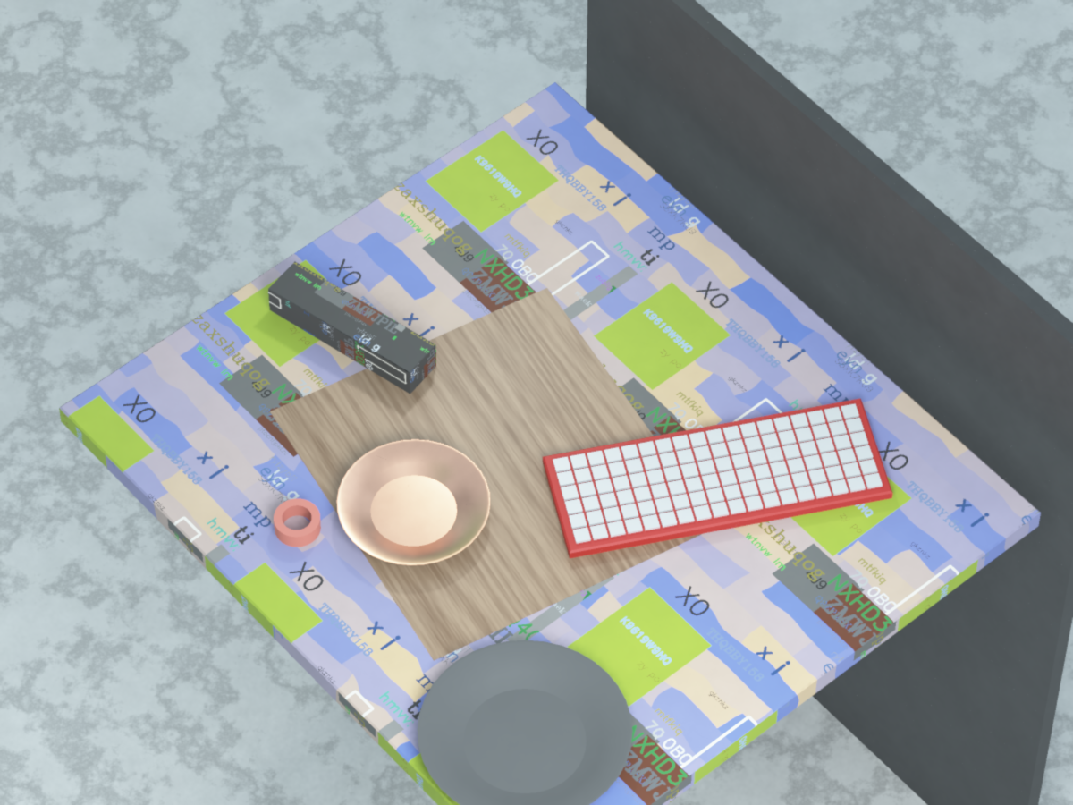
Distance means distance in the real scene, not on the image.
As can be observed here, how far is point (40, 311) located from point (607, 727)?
1.664 metres

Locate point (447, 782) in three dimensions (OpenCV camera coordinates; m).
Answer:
(-0.091, 0.390, 4.502)

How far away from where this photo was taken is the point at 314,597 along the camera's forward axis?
4660mm

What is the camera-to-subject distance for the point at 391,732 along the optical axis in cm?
456.0

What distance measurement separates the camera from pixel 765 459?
186.89 inches

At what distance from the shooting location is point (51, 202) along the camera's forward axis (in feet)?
19.929

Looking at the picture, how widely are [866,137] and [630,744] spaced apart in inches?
71.48

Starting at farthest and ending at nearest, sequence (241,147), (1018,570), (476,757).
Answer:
(241,147), (1018,570), (476,757)

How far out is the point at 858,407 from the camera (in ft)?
15.722

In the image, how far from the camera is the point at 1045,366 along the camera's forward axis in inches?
183.79

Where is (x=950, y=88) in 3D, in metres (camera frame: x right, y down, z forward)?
(0.585, -0.443, 6.201)

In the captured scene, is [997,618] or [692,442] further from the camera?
[997,618]

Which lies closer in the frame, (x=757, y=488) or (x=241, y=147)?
(x=757, y=488)

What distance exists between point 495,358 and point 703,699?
49.6cm

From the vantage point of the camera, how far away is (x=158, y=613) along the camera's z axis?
5672 mm

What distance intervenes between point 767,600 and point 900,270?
1.356 ft

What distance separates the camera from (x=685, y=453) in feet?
15.587
